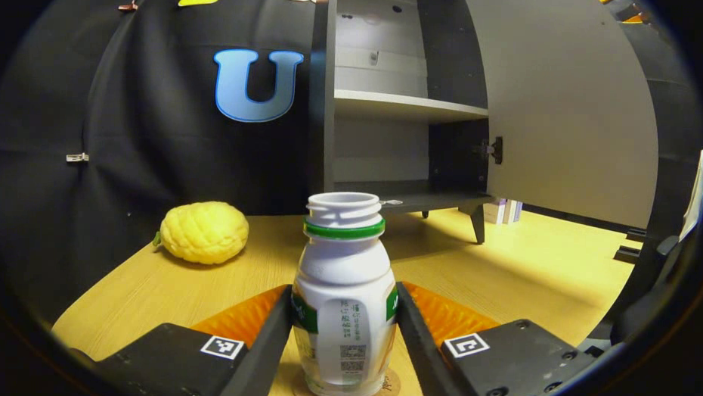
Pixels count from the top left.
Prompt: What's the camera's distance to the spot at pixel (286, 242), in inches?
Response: 21.5 in

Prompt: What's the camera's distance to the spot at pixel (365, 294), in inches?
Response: 4.1 in

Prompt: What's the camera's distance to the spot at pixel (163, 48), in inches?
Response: 19.4 in

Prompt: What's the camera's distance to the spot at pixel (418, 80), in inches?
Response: 25.9 in

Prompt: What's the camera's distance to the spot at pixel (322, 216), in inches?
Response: 4.1 in

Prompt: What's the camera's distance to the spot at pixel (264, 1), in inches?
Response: 23.0 in

